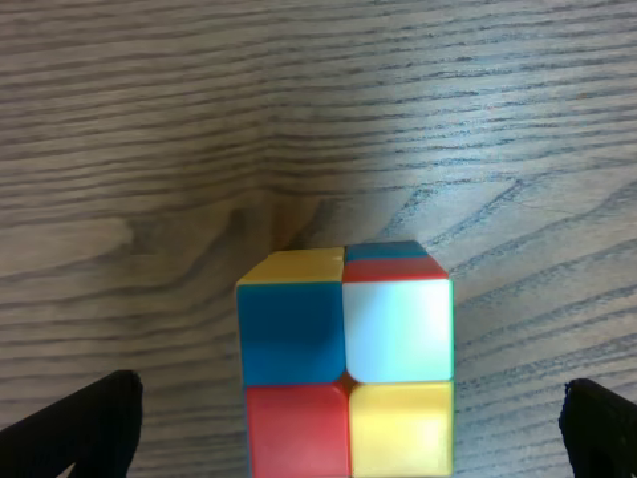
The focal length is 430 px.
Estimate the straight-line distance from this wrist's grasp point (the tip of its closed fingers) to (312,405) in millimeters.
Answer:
12

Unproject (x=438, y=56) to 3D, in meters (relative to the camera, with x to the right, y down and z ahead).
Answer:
(0.039, -0.059, 0.136)

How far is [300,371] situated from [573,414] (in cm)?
6.0

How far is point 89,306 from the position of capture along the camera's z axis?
0.159 m

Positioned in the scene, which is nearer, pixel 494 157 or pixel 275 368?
pixel 275 368

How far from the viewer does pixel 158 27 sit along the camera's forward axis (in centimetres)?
14.4

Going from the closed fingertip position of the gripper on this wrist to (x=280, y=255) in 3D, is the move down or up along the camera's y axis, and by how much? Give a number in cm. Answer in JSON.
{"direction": "up", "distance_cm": 2.9}

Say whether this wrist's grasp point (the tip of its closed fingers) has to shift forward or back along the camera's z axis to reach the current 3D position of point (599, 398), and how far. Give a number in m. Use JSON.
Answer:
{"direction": "back", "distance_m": 0.017}

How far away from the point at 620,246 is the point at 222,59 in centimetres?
14.7

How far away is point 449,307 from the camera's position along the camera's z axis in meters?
0.095

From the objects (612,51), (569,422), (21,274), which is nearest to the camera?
(569,422)

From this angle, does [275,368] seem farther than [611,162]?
No

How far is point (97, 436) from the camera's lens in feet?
0.271

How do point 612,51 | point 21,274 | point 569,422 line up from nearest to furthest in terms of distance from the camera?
point 569,422, point 612,51, point 21,274

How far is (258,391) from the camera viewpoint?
4.02 inches

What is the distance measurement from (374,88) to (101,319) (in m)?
0.125

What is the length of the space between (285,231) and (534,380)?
10.2 centimetres

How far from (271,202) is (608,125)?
11.5 cm

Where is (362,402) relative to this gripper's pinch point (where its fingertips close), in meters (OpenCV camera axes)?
(0.003, 0.004, 0.005)

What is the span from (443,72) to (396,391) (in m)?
0.100

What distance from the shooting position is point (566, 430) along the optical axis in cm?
9.0

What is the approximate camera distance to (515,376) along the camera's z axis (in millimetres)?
147

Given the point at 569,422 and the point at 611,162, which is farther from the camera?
the point at 611,162

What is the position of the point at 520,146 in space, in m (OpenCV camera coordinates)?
(0.067, -0.031, 0.137)

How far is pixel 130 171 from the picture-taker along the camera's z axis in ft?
0.497

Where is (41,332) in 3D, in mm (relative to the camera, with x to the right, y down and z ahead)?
(-99, 34, 162)

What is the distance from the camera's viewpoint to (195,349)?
0.157 metres
